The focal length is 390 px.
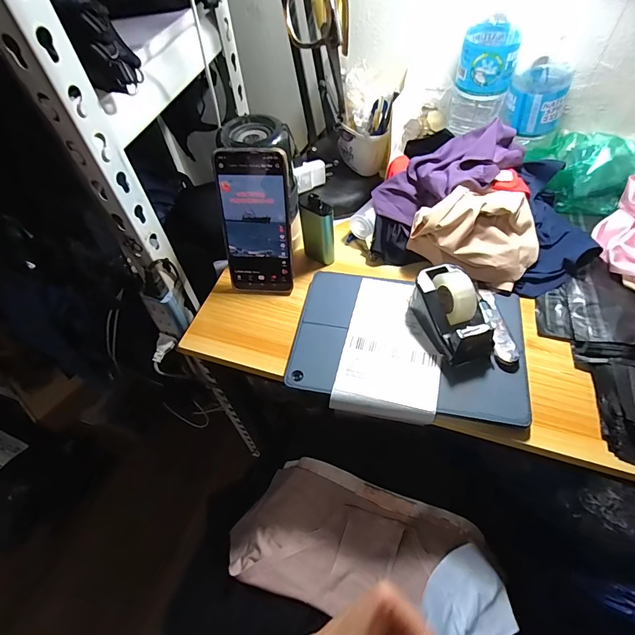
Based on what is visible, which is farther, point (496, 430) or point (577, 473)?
point (577, 473)

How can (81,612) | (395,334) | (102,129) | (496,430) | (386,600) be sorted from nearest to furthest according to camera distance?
(386,600) < (102,129) < (496,430) < (395,334) < (81,612)

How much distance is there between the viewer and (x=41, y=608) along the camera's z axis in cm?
88.3

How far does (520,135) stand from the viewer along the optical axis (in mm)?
464

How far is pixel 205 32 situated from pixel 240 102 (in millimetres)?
110

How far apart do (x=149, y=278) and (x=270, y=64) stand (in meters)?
0.366

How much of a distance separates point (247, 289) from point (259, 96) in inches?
12.45

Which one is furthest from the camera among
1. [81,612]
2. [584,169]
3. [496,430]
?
[81,612]

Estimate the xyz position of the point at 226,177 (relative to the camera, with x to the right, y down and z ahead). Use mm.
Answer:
(-95, -148, 410)

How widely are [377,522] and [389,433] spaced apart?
0.148 m

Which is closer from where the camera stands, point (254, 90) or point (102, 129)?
point (102, 129)

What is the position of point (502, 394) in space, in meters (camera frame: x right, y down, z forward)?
(0.181, 0.075, 0.381)

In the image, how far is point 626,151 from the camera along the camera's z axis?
463 mm

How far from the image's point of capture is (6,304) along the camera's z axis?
60.8cm

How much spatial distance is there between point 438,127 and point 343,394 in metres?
0.359

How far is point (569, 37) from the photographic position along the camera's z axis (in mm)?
424

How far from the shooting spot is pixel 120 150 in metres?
0.357

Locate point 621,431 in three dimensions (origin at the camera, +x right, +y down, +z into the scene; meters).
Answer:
(0.275, 0.104, 0.352)

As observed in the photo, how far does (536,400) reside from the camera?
386mm

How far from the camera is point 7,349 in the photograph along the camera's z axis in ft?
2.291

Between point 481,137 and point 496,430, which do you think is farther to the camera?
point 481,137

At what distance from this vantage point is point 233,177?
40.9 centimetres

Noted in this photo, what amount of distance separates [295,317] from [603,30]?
0.450 metres
